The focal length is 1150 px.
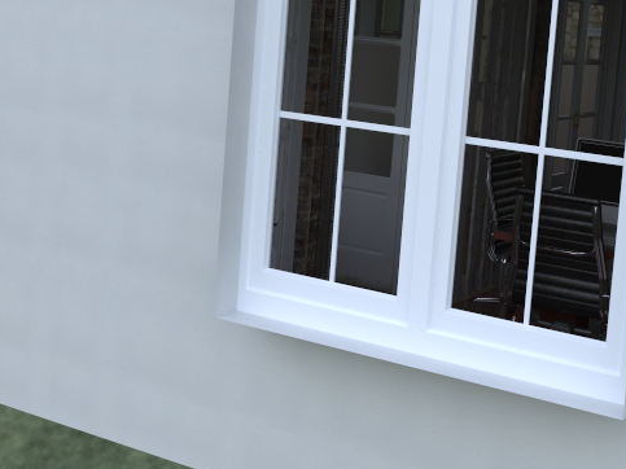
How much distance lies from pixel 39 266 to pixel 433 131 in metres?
2.04

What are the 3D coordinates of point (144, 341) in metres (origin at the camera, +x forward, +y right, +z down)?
(4.67, -0.66, 0.41)

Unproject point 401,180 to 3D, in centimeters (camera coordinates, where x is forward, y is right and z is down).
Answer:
(724, 55, -34)

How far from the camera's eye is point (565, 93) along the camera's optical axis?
8.30m

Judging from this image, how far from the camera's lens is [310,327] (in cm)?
404

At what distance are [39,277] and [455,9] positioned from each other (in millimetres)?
2282

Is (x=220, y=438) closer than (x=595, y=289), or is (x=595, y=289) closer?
(x=220, y=438)

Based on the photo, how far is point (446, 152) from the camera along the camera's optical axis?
3.67 meters

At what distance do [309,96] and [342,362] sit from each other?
1.88 metres

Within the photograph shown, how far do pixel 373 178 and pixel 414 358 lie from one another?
367cm

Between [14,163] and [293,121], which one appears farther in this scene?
[293,121]

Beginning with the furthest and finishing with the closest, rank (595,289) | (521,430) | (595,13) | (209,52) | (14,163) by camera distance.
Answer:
1. (595,13)
2. (595,289)
3. (14,163)
4. (209,52)
5. (521,430)

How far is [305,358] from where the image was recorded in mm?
4243

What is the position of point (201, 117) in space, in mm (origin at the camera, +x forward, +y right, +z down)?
(4380, -420, -444)

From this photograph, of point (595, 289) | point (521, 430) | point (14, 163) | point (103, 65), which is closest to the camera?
point (521, 430)

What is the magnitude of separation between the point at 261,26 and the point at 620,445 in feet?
6.04

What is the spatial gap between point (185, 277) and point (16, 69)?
1.21m

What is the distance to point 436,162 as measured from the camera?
3679 mm

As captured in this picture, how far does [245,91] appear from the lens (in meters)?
4.03

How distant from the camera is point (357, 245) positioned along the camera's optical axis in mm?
7514

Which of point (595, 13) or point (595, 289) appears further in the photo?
point (595, 13)

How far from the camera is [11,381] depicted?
5137 mm

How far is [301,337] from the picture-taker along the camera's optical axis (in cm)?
393
